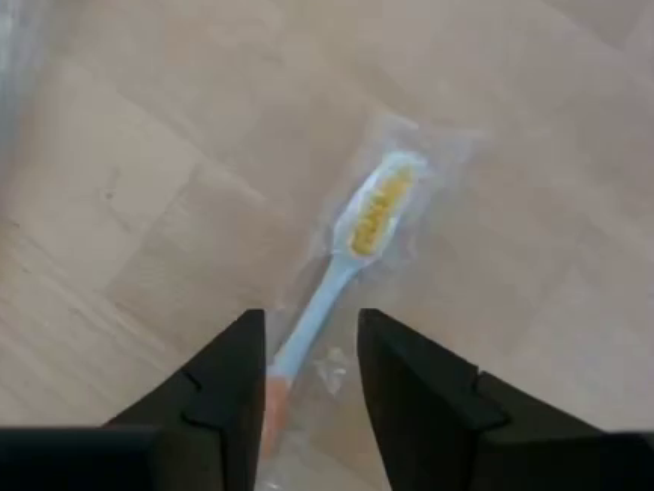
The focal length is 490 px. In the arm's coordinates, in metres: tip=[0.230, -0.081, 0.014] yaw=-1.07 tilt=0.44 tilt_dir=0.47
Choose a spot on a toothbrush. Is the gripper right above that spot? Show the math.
Toothbrush: pixel (363, 231)
Where the gripper would land: (301, 321)
Error right in the image ≈ 0.017 m
Error up in the image ≈ 0.024 m
Image right, in the arm's axes = (cos(yaw), sin(yaw)) = (cos(-1.07), sin(-1.07)) = (0.480, -0.877)
Image up, in the arm's axes = (-sin(yaw), cos(yaw)) = (0.877, 0.480)
Move = error right × image right + error up × image up = 0.017 × (0.480, -0.877) + 0.024 × (0.877, 0.480) = (0.029, -0.003) m
Goal = tip + move = (0.230, -0.081) + (0.029, -0.003) = (0.259, -0.084) m
Length of the move = √(0.029² + (-0.003)²) = 0.029 m
Lined up (within 0.02 m)? 0.029 ≥ 0.02, so no
